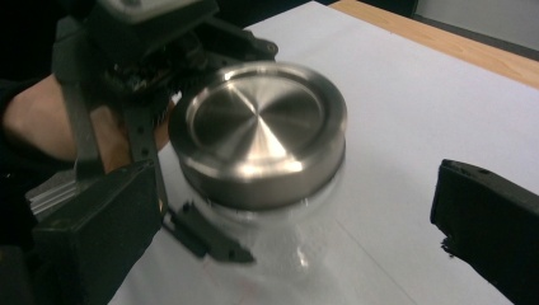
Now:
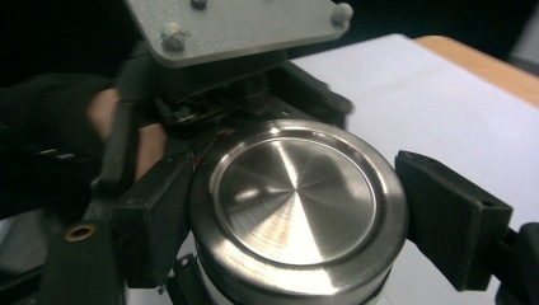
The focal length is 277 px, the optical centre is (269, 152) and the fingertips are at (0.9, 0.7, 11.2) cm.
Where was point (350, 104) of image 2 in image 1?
[275, 46]
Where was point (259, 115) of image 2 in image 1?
[202, 69]
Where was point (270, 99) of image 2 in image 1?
[207, 54]
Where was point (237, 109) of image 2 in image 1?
[182, 68]
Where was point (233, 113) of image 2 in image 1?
[178, 74]
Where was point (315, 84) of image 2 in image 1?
[242, 33]
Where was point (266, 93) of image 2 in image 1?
[202, 49]
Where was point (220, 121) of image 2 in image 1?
[167, 85]
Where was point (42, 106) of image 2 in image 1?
out of view
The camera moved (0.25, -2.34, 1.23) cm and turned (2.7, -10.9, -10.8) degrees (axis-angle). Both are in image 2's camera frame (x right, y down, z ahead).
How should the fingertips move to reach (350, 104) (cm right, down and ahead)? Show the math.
In image 1: (275, 46)
Lens distortion: small
With the camera's turn undone = (275, 46) rotated by (-2.7, 10.9, 10.8) degrees = (347, 66)
Shift in y = 66 - 104 = -38 px
Pixels from centre = 66 - 152 = -86 px
Depth = (focal length × move down - pixels from centre × move ahead) / shift = (277 × (-2.34) - (-86) × 1.23) / (-38) = (-648.18 - (-105.78)) / (-38) = -542.4 / (-38) = 14.3 cm
Right of the camera = (x - centre x) × depth / focal length = (350 - 269) × 14.3 / 277 = 4.2 cm
Down from the camera = (y - centre y) × depth / focal length = (104 - 152) × 14.3 / 277 = -2.5 cm
Offset = (right, down, depth) - fingertips = (4.2, -2.5, 14.3) - (0.9, 0.7, 11.2) = (3.3, -3.2, 3.1) cm
Between the fingers? no
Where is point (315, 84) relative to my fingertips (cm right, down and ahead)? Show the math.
In image 1: (242, 33)
Lens distortion: small
With the camera's turn undone = (242, 33) rotated by (-2.7, 10.9, 10.8) degrees = (316, 49)
Shift in y = 49 - 84 = -35 px
Pixels from centre = 49 - 152 = -103 px
Depth = (focal length × move down - pixels from centre × move ahead) / shift = (277 × (-2.34) - (-103) × 1.23) / (-35) = (-648.18 - (-126.69)) / (-35) = -521.49 / (-35) = 14.9 cm
Right of the camera = (x - centre x) × depth / focal length = (315 - 269) × 14.9 / 277 = 2.5 cm
Down from the camera = (y - centre y) × depth / focal length = (84 - 152) × 14.9 / 277 = -3.7 cm
Offset = (right, down, depth) - fingertips = (2.5, -3.7, 14.9) - (0.9, 0.7, 11.2) = (1.6, -4.4, 3.7) cm
Between the fingers? no
